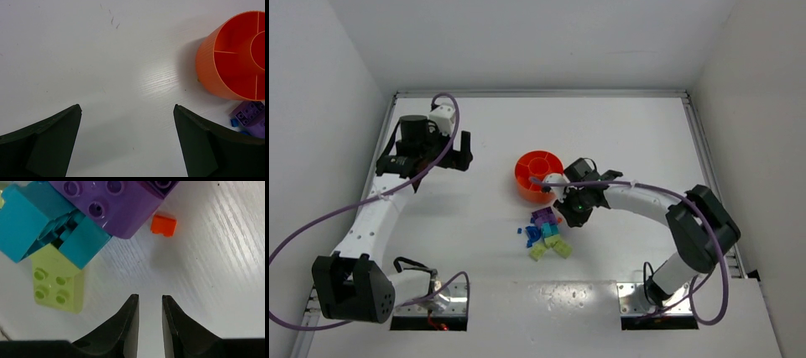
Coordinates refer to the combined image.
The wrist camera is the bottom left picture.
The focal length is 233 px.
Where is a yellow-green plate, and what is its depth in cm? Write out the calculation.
Position in the image: (58, 284)
Edge pixels: (33, 282), (83, 276)
Size in pixels = sqrt((83 - 33)**2 + (282 - 276)**2) = 50 px
Actual size ~ 3.5 cm
Depth = focal length * actual size / size in pixels = 233 * 3.5 / 50 = 16.3 cm
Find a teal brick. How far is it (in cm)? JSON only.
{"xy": [37, 225], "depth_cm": 10.2}
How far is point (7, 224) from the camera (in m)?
0.104
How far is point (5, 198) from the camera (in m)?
0.103
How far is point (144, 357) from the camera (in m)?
0.212
